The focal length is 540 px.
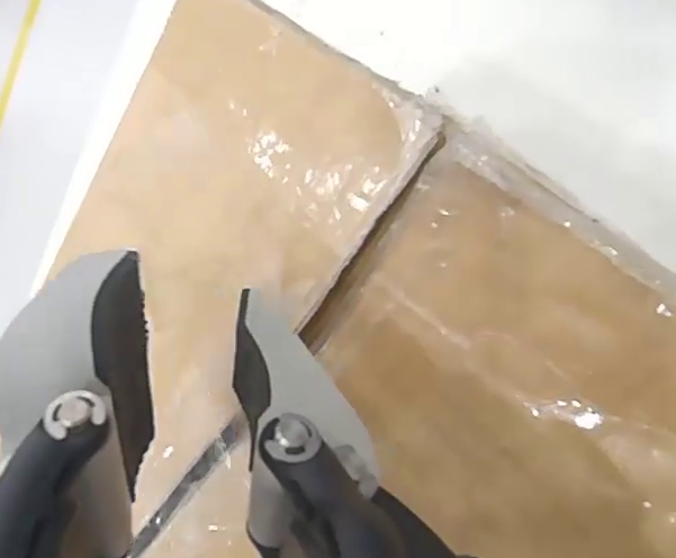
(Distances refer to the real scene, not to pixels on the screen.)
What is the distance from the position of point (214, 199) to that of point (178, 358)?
0.05m

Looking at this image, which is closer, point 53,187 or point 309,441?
point 309,441

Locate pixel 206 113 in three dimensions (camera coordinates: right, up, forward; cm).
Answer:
(-4.2, 5.4, 17.2)

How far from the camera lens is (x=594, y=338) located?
11.1 centimetres

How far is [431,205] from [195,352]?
8.4 centimetres

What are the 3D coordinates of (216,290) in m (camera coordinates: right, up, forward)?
(-0.037, -0.004, 0.164)

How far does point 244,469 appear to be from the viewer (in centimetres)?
15.2

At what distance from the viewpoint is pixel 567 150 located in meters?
0.28

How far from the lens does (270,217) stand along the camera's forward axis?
0.507 ft

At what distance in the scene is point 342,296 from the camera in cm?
14.1

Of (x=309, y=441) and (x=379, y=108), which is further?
(x=379, y=108)

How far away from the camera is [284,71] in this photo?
15.7 centimetres

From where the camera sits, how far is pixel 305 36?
155 mm

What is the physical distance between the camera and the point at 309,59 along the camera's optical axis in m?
0.15

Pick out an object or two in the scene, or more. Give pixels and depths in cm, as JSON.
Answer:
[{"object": "box", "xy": [558, 399], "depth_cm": 11.3}]

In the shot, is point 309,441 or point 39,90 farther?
point 39,90

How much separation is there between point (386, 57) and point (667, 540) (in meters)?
0.28

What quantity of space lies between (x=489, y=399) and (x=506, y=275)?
0.084 ft
